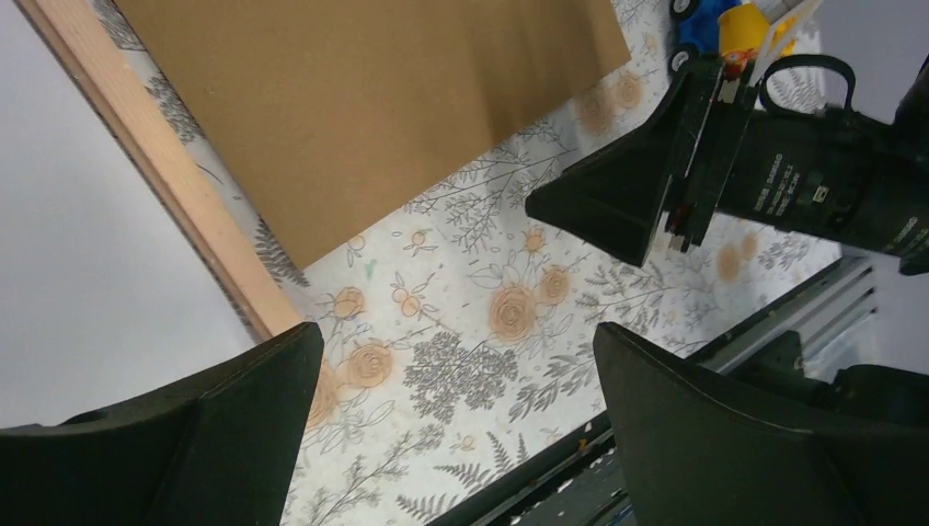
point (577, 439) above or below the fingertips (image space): below
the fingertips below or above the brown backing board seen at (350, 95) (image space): below
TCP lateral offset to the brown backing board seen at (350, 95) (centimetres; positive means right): -6.4
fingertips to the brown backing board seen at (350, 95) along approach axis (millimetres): 163
